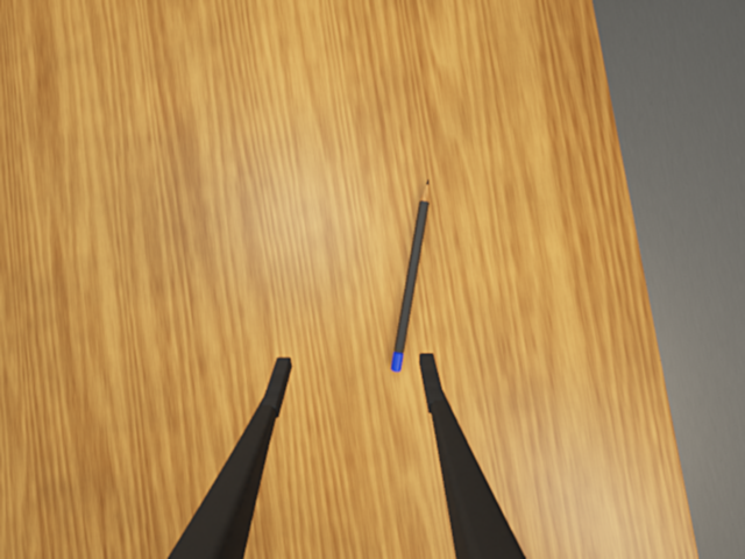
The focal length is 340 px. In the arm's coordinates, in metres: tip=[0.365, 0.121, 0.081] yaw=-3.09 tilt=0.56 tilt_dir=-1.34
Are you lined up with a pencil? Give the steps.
Pencil: pixel (410, 281)
Going straight down, the gripper lands at: (371, 340)
Gap right in the image ≈ 0.029 m
Gap up in the image ≈ 0.042 m
Image right, in the arm's axes = (cos(yaw), sin(yaw)) = (cos(-3.09), sin(-3.09)) = (-0.999, -0.052)
Image up, in the arm's axes = (-sin(yaw), cos(yaw)) = (0.052, -0.999)
Move = gap right · image right + gap up · image up = 0.029 · (-0.999, -0.052) + 0.042 · (0.052, -0.999) = (-0.027, -0.043) m
Goal = tip + move = (0.365, 0.121) + (-0.027, -0.043) = (0.338, 0.078) m
Distance to move = √((-0.027)² + (-0.043)²) = 0.051 m
Lined up (within 0.02 m)? 0.051 ≥ 0.02, so no
